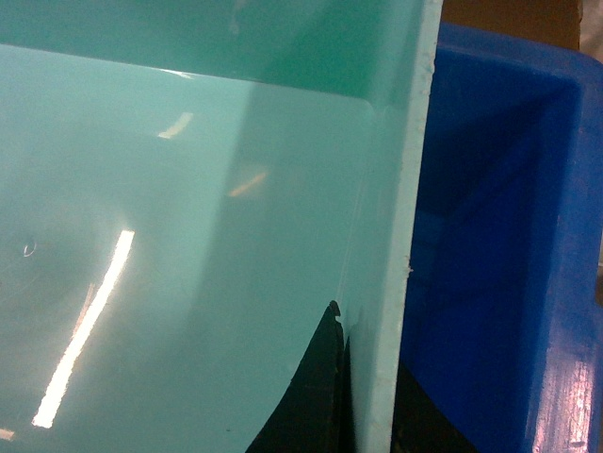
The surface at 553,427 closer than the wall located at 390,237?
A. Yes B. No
B.
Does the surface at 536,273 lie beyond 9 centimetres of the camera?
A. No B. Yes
B.
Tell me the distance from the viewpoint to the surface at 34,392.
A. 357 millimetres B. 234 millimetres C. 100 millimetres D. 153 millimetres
D.
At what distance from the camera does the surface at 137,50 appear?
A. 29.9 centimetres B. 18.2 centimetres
B.
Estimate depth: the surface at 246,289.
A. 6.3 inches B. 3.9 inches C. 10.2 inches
A.
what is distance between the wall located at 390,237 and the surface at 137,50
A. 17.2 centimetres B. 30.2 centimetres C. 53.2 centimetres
A.
